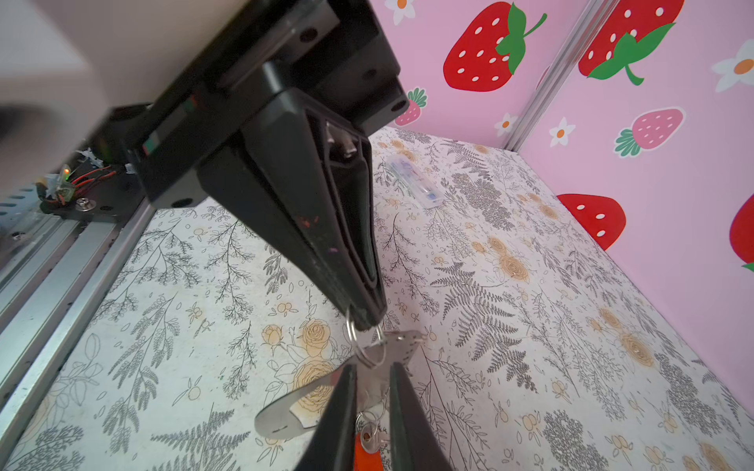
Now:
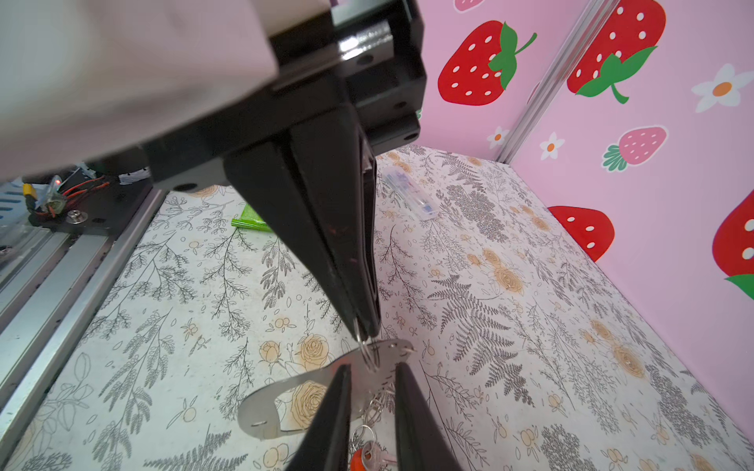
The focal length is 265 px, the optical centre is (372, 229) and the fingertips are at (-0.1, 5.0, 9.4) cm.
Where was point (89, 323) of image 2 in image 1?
[98, 306]
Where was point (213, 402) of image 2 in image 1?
[216, 382]
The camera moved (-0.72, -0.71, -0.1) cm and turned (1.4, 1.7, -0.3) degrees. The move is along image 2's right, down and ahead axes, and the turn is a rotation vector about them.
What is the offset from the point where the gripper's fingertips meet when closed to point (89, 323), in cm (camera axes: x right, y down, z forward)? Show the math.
Same point in image 1: (98, 306)
Lens distortion: small
With the camera's turn undone = (98, 306) rotated by (-1.4, -1.7, 0.3) degrees = (79, 314)
Parallax in x = 79 - 89 = -10 px
Pixels from centre = 79 - 372 = -293 px
Depth = (focal length * move right - pixels from centre * move ahead) / parallax = (265 * (-0.72) - (-293) * (-0.1)) / (-10) = (-190.8 - 29.3) / (-10) = -220.1 / (-10) = 22.0 cm
Right of the camera: about -23.7 cm
Down from the camera: about 7.4 cm
Offset = (right, down, depth) - fingertips = (-23.7, 7.4, 22.0) - (-0.1, 5.0, 9.4) = (-23.6, 2.4, 12.6) cm
Between the fingers? no
